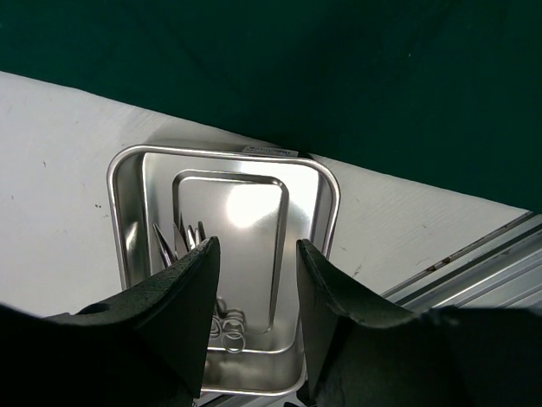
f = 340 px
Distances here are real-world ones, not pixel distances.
the spot at pixel [142, 109] distance from the spot at pixel [279, 309]: 21.7 cm.
the spot at pixel [349, 231] ↔ the spot at pixel [145, 330] distance: 24.9 cm.
farther from lens, the spot at pixel [142, 109] or the spot at pixel [145, 330]: The spot at pixel [142, 109].
camera depth of the spot at pixel [349, 231]: 29.4 cm.
far object the spot at pixel [343, 19] vs the spot at pixel [279, 309]: The spot at pixel [279, 309].
